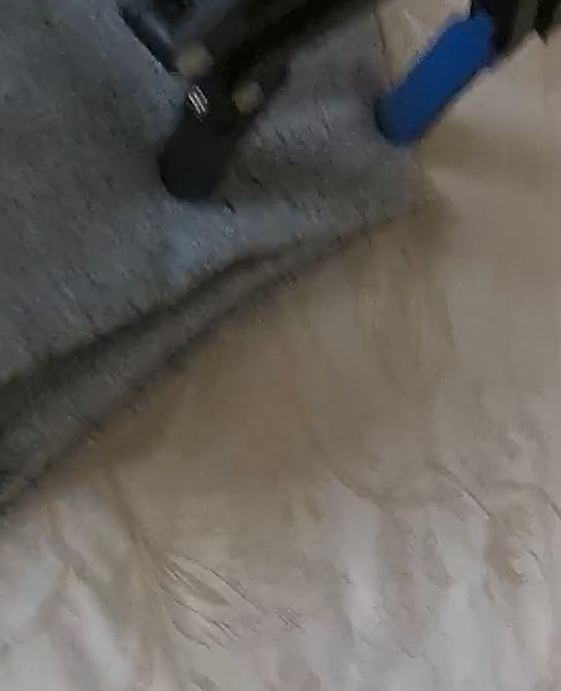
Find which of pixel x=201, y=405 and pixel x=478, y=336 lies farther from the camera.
pixel x=478, y=336
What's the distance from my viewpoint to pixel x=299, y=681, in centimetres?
20.3 centimeters
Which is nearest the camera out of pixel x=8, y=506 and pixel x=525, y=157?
pixel x=8, y=506
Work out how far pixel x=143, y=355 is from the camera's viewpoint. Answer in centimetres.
17.4 centimeters
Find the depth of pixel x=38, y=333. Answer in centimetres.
15.8 centimeters
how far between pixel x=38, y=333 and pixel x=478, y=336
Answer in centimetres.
16.2 centimeters
